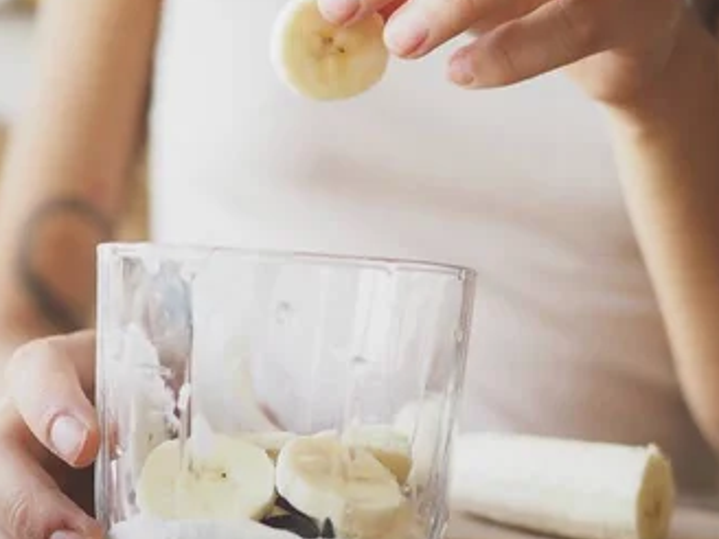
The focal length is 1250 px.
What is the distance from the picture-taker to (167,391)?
1.20 ft

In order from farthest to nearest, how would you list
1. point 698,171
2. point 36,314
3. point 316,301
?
point 36,314, point 698,171, point 316,301

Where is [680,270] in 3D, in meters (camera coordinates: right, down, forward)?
(0.17, 0.00, 0.68)

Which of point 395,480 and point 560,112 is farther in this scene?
point 560,112

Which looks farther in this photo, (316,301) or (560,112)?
(560,112)

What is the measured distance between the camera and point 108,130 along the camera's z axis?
3.17 feet

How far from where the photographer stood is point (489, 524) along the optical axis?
1.89 feet

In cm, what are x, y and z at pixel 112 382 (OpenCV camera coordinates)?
(-7, 3, 38)

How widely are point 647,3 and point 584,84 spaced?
5 cm

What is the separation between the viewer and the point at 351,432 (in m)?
0.36

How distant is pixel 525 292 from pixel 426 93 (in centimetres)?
16

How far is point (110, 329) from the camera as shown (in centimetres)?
38

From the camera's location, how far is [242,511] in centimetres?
35

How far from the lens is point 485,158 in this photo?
3.06ft

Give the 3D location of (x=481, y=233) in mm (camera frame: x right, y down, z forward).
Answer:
(90, -27, 925)

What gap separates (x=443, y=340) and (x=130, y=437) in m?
0.10

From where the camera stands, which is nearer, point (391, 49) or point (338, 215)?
point (391, 49)

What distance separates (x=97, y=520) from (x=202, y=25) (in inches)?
24.8

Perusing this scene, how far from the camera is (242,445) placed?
1.17 ft

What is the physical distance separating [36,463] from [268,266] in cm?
13

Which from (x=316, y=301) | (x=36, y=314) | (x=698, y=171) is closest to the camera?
(x=316, y=301)

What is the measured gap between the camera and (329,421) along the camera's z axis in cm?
36

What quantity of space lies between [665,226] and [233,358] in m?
0.35
